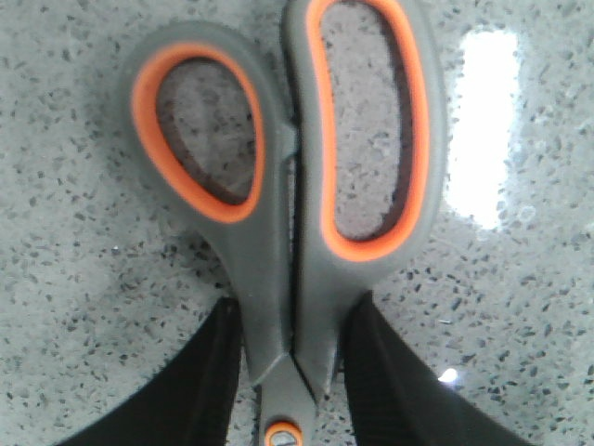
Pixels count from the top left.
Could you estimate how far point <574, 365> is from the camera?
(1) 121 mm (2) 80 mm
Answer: (1)
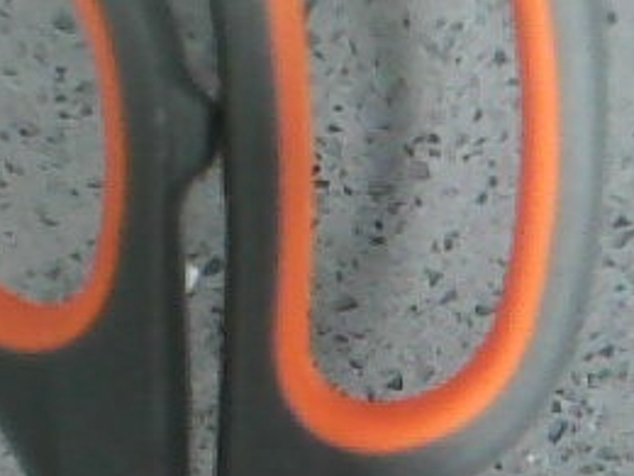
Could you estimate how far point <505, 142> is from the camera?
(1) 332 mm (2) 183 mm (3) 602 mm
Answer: (2)
